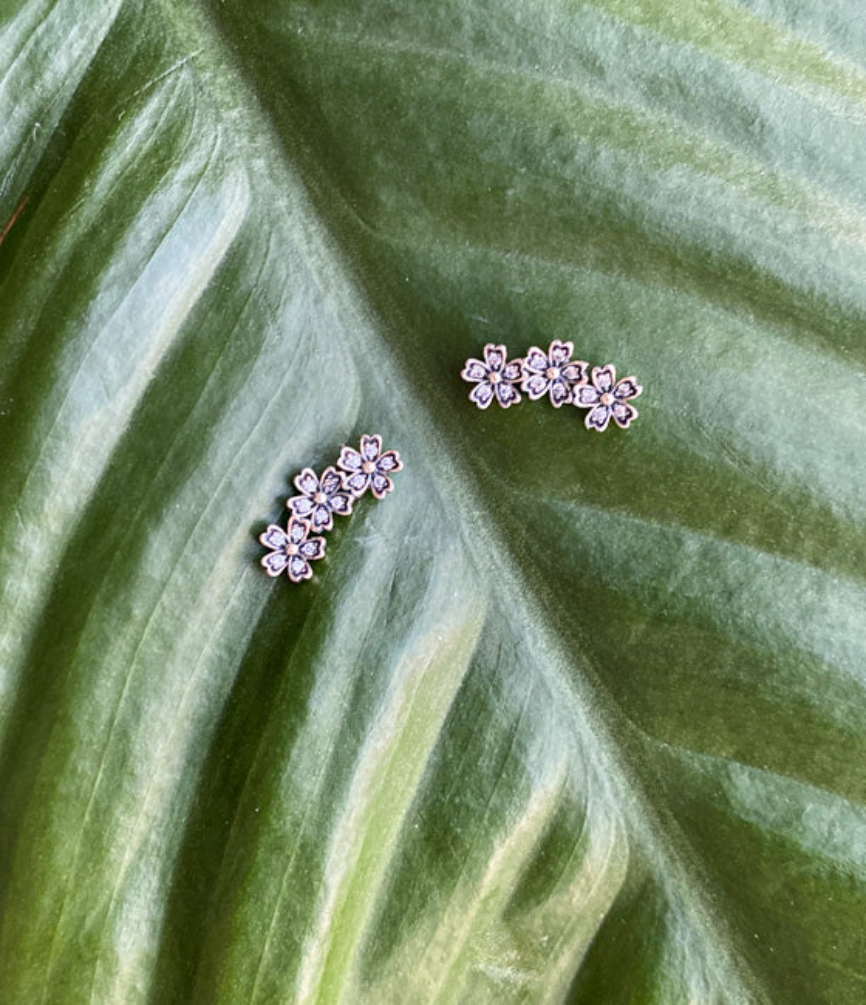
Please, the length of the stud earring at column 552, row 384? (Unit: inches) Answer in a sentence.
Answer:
I'd guess 0.5 inches.
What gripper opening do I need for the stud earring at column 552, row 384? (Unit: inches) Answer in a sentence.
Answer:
I'd estimate 0.2 inches.
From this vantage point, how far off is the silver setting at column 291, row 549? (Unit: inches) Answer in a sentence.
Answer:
The depth is 4.5 inches.
